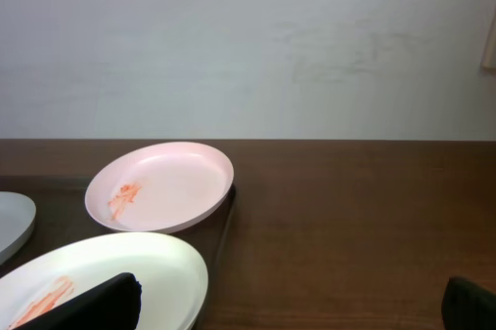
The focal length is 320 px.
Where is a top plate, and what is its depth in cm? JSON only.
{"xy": [160, 186], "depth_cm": 45.5}
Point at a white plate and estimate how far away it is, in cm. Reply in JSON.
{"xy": [152, 255], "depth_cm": 33.1}
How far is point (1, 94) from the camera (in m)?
0.59
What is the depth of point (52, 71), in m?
0.57
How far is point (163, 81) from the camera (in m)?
0.57
